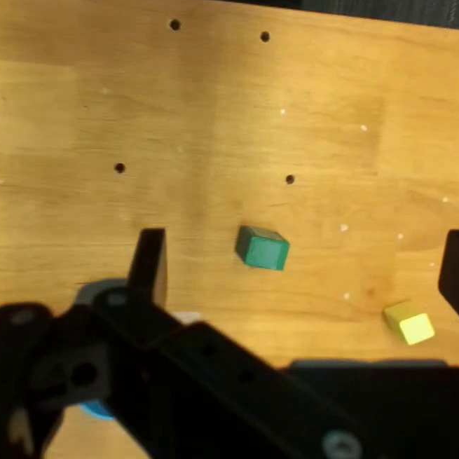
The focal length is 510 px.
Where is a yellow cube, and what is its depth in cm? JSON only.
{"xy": [408, 321], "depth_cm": 52.1}
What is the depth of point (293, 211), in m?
0.501
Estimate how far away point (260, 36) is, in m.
0.468
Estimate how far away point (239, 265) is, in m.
0.501
